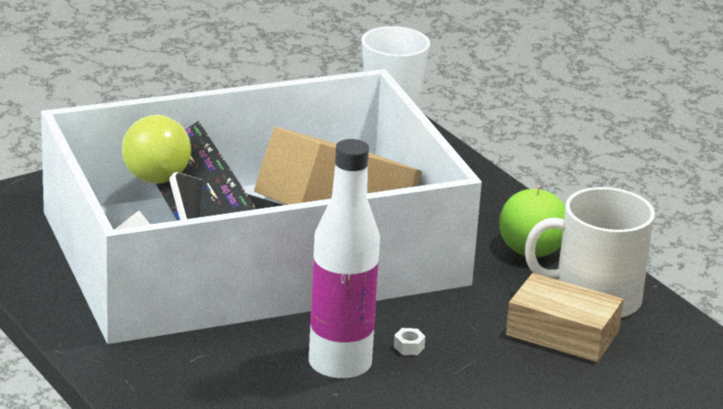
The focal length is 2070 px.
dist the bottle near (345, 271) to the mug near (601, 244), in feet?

About 0.9 ft

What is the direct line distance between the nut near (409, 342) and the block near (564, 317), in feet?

About 0.5 ft

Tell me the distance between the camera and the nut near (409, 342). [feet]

About 6.5 ft

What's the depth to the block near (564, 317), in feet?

About 6.5 ft

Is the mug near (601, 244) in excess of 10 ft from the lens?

No

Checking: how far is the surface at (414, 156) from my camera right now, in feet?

About 7.1 ft

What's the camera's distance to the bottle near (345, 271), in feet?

About 6.2 ft

